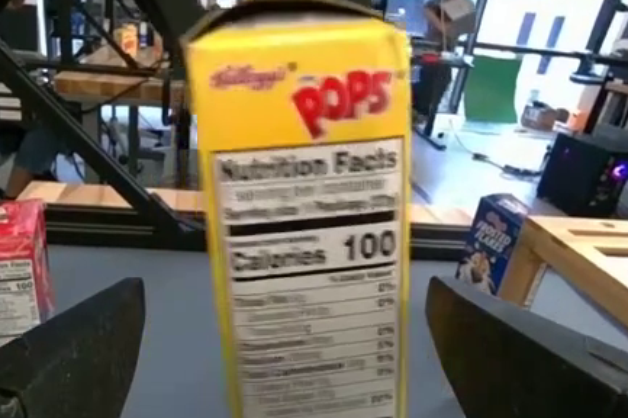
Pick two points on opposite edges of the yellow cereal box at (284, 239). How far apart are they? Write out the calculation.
Actual size ≈ 4.1 cm
Endpoints: (209, 241), (407, 238)
Size in the image = √((407 − 209)² + (241 − 238)²) = 198 px
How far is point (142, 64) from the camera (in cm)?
153.3
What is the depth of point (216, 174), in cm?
9.0
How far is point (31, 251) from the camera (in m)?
0.324
